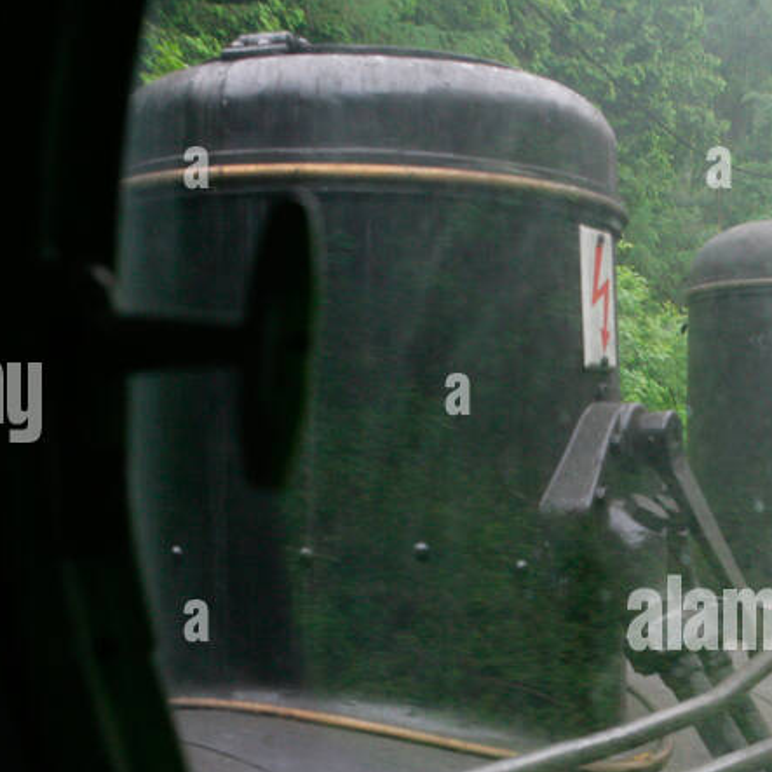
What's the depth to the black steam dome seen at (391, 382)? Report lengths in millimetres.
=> around 2887 millimetres
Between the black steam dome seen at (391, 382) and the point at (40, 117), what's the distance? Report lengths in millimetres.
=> around 874 millimetres
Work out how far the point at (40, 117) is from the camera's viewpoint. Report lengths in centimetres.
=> around 204 centimetres
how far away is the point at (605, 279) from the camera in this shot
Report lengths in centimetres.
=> around 316 centimetres
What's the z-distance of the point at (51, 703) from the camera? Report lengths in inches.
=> around 81 inches
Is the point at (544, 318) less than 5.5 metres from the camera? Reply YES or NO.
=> YES
